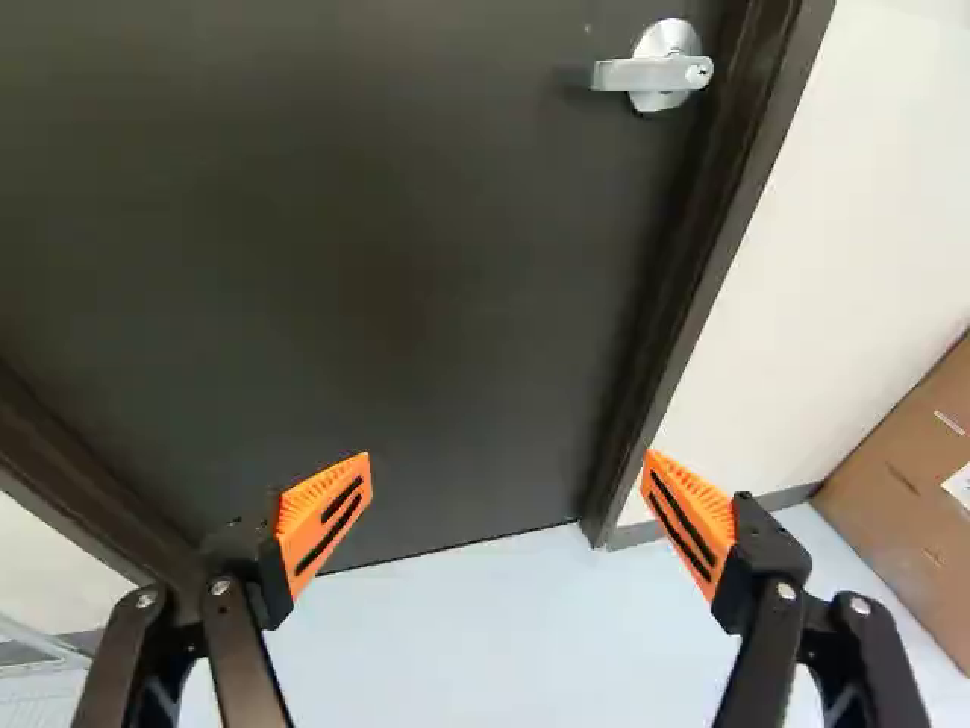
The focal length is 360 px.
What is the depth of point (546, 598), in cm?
86.5
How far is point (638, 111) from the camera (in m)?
0.405
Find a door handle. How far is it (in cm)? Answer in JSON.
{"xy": [669, 69], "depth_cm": 33.3}
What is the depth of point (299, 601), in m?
0.849
